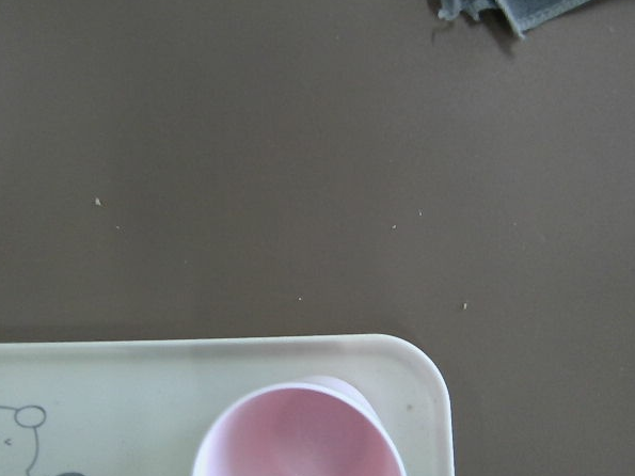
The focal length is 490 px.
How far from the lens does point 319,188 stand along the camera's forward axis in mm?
271

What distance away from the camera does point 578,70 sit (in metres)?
0.258

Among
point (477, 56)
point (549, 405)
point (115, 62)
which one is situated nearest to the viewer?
point (549, 405)

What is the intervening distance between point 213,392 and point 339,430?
0.071 meters

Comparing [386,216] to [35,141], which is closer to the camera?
[386,216]

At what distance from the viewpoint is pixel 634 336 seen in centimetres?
24.3

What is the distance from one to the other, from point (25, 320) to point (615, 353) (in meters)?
0.322

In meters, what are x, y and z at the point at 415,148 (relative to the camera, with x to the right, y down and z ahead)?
(0.053, -0.048, 0.266)

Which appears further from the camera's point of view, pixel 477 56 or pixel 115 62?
pixel 115 62

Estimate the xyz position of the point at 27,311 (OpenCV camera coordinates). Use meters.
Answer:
(-0.171, 0.043, 0.289)

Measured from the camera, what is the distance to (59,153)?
295 millimetres

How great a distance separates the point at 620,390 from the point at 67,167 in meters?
0.324

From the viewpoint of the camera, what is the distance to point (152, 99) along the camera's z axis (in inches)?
11.42

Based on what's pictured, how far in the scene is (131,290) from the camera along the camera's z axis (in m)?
0.281

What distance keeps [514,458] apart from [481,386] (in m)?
0.038

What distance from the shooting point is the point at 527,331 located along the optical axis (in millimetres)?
250

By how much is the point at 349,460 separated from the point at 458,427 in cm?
5.8

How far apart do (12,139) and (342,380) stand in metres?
0.245

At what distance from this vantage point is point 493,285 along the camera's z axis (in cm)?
25.4

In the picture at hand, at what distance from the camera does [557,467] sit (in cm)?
24.2

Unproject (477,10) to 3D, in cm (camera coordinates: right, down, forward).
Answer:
(8.4, -12.0, 26.1)

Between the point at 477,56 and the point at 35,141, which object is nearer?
the point at 477,56

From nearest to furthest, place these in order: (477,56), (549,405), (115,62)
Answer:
(549,405) → (477,56) → (115,62)
